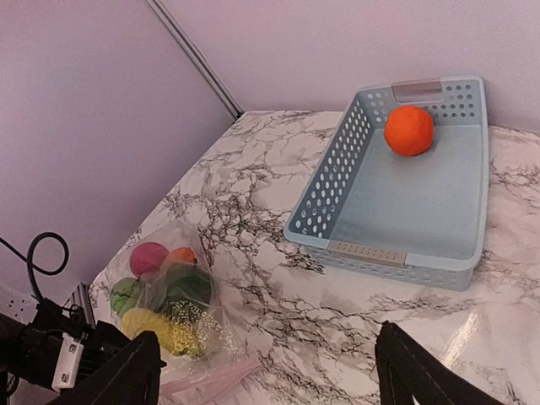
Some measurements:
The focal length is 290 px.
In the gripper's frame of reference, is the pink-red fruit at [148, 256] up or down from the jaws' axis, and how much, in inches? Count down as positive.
8.5
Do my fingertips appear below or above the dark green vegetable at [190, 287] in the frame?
below
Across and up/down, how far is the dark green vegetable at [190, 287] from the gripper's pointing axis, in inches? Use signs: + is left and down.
(4.3, 8.3)
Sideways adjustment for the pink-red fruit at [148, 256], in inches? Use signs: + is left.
8.1
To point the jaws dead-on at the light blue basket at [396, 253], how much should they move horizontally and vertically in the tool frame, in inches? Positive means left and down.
(-4.5, 2.2)
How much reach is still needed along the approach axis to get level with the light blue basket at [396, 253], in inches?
5.0
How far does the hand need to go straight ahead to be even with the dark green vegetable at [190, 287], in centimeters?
25.6
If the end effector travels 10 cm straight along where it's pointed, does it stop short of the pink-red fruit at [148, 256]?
yes
